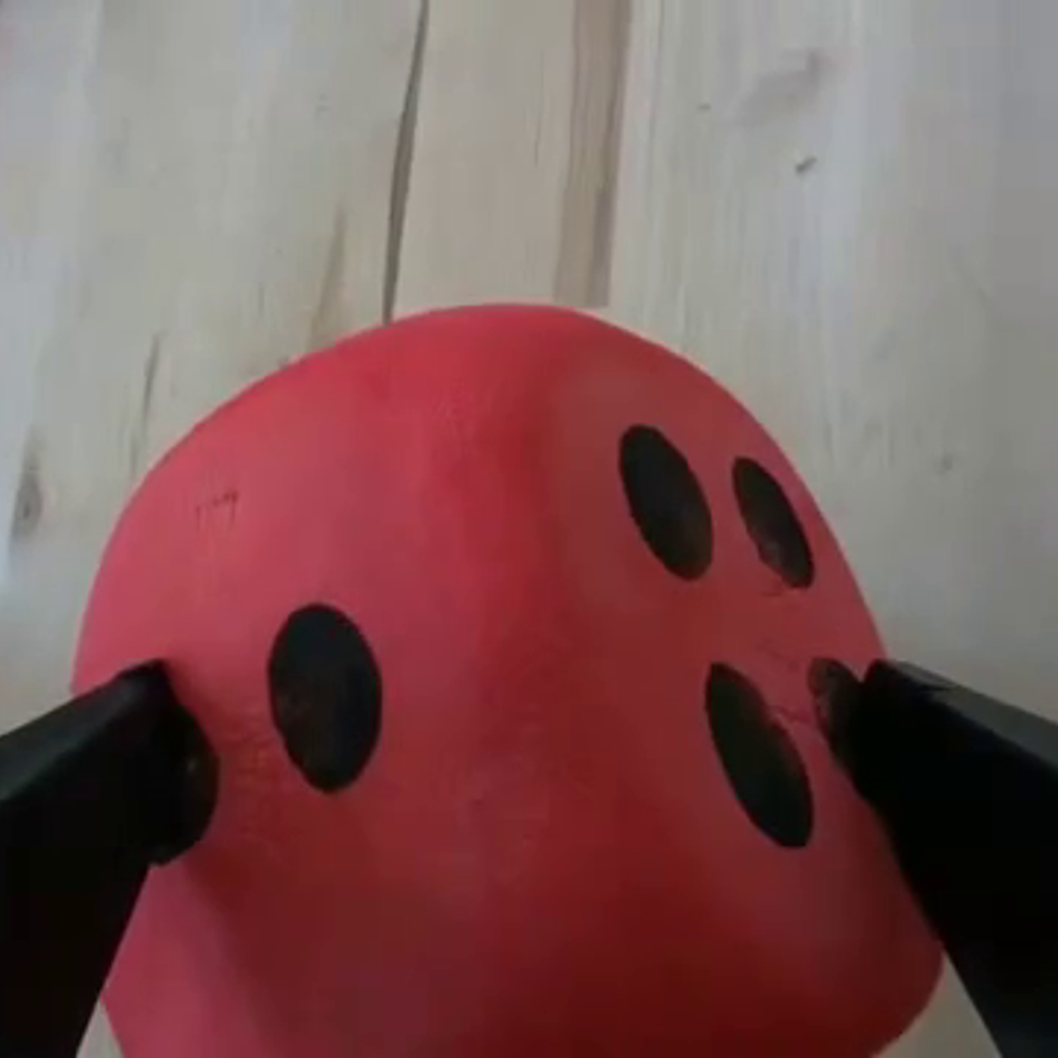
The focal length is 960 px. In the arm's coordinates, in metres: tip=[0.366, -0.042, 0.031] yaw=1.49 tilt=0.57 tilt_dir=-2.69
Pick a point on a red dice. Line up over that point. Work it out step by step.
Red dice: at (477, 577)
Where the gripper would land: (526, 703)
Offset right in the image ≈ 0.001 m
Offset up in the image ≈ 0.012 m
Image right, in the arm's axes = (cos(yaw), sin(yaw)) = (cos(1.49), sin(1.49)) = (0.081, 0.997)
Image up, in the arm's axes = (-sin(yaw), cos(yaw)) = (-0.997, 0.081)
Move = offset right × image right + offset up × image up = 0.001 × (0.081, 0.997) + 0.012 × (-0.997, 0.081) = (-0.012, 0.002) m
Target = tip + move = (0.366, -0.042) + (-0.012, 0.002) = (0.354, -0.040) m
Distance to move = √((-0.012)² + 0.002²) = 0.012 m
Lined up to begin with (within 0.02 m)? 0.012 < 0.02, so yes
